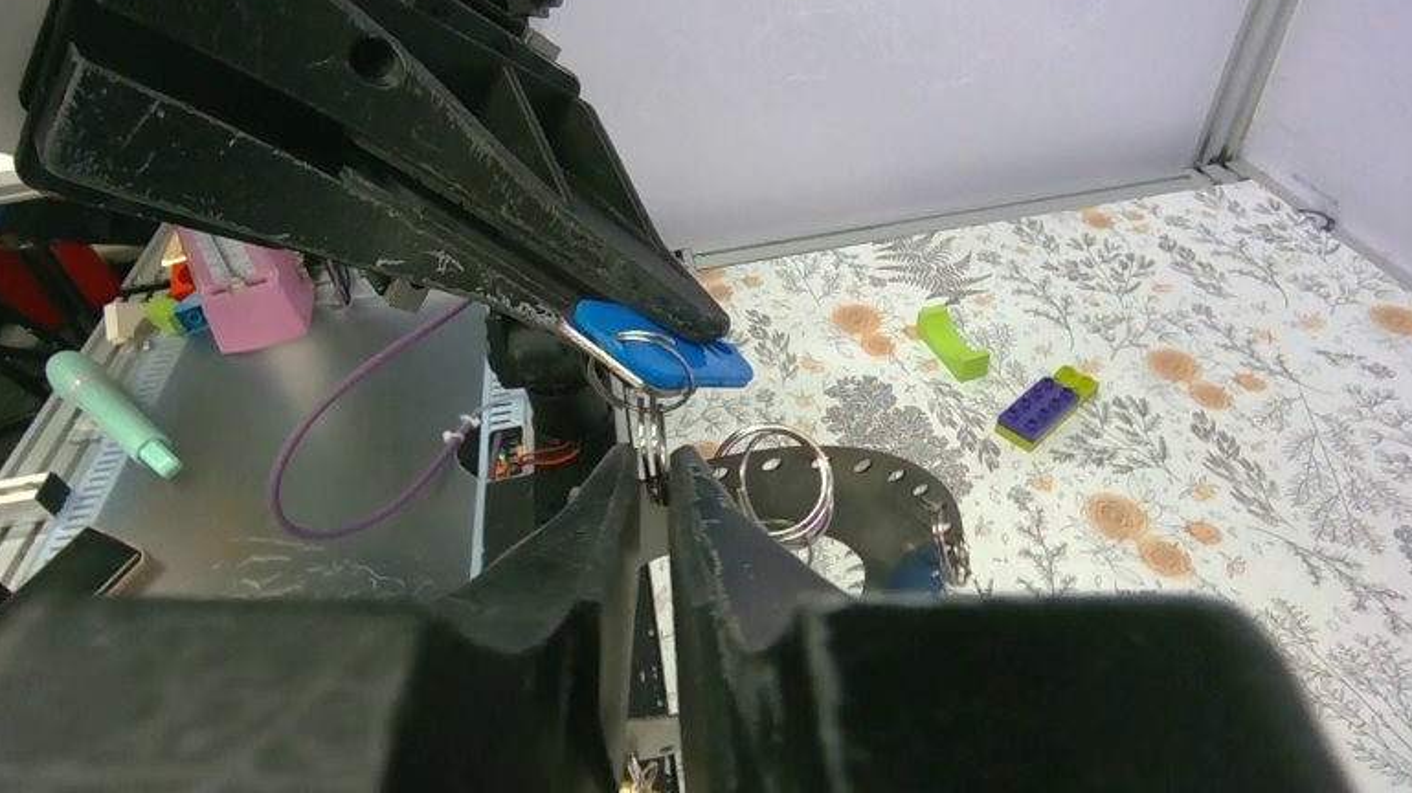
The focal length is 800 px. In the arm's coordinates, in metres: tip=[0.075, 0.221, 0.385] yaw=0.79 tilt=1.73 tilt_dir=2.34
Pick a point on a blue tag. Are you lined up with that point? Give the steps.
Blue tag: pixel (722, 371)
Where the gripper would land if lowered vertically: (653, 459)
Error right in the image ≈ 0.014 m
Error up in the image ≈ 0.010 m
Image right, in the arm's axes = (cos(yaw), sin(yaw)) = (cos(0.79), sin(0.79)) = (0.704, 0.710)
Image up, in the arm's axes = (-sin(yaw), cos(yaw)) = (-0.710, 0.704)
Move = error right × image right + error up × image up = 0.014 × (0.704, 0.710) + 0.010 × (-0.710, 0.704) = (0.003, 0.017) m
Goal = tip + move = (0.075, 0.221) + (0.003, 0.017) = (0.078, 0.238) m
Distance to move = √(0.003² + 0.017²) = 0.017 m
Lined up (within 0.02 m)? 0.017 < 0.02, so yes
